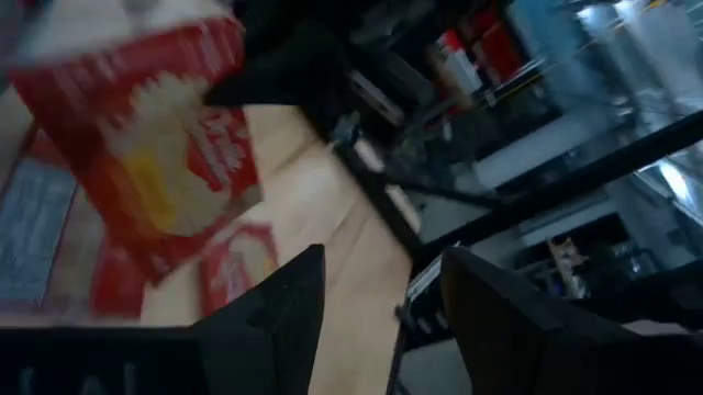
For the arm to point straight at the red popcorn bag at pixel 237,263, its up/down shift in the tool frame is 136 mm down.
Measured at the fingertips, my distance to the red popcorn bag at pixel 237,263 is 303 mm.
